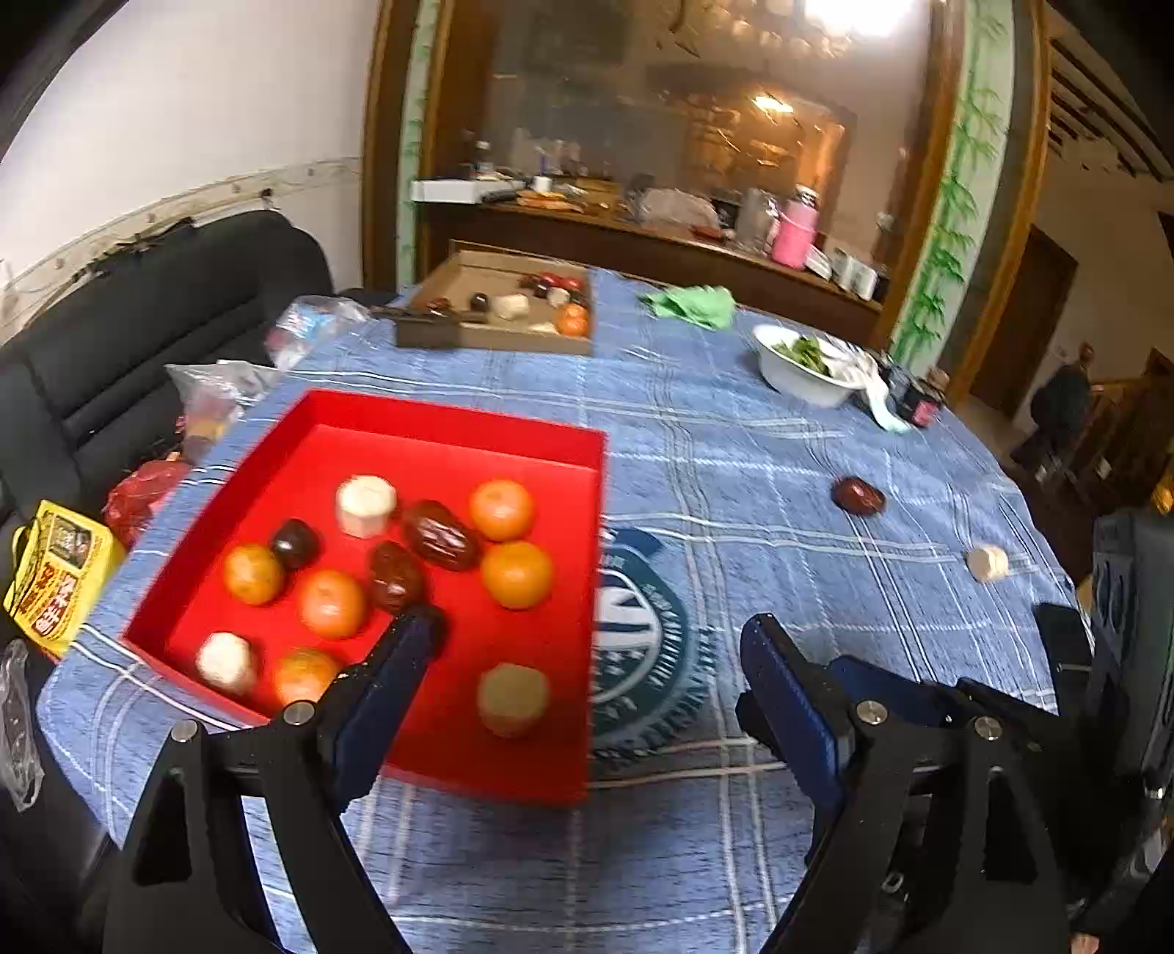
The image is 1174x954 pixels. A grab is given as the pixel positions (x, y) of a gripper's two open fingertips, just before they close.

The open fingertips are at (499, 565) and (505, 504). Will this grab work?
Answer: No

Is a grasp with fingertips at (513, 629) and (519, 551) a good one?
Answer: Yes

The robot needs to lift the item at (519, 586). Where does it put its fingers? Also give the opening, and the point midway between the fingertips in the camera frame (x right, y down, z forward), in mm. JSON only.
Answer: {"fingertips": [[470, 589], [563, 586]], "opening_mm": 49, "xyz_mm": [-36, 49, 229]}

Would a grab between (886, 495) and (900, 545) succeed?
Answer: No

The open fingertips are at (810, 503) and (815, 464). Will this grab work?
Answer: No

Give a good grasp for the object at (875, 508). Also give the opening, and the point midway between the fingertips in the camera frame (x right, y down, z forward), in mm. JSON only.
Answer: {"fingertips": [[821, 470], [875, 534]], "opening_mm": 81, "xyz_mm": [223, 5, 337]}

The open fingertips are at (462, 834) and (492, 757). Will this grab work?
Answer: Yes

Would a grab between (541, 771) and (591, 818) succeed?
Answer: Yes

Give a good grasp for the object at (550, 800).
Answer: [[544, 763], [605, 801]]

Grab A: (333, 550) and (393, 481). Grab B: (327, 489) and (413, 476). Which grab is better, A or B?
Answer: A

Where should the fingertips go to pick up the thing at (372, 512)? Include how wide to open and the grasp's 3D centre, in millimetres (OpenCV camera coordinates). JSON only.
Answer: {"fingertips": [[333, 561], [398, 476]], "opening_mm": 78, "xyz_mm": [-131, 12, 249]}

